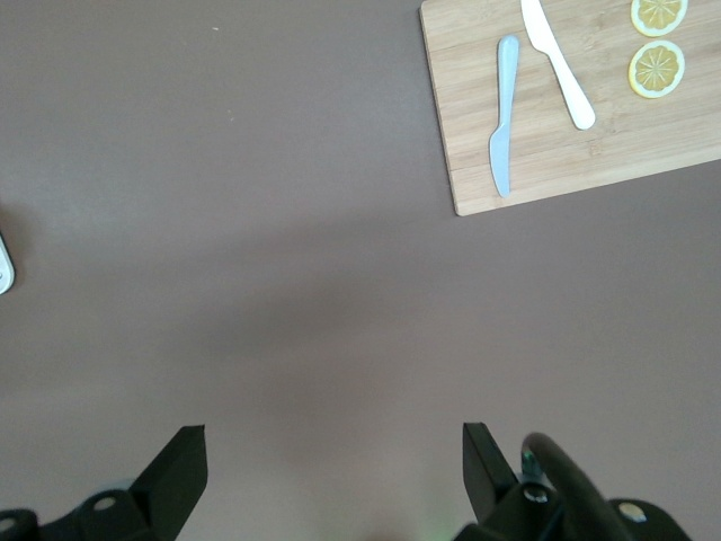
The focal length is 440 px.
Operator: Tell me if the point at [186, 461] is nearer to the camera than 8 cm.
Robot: no
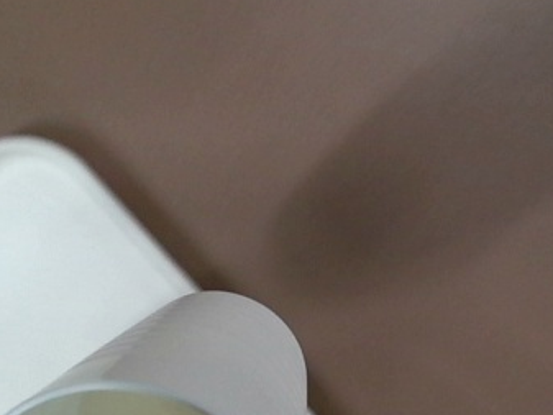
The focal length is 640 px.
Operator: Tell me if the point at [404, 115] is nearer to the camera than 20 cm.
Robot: no
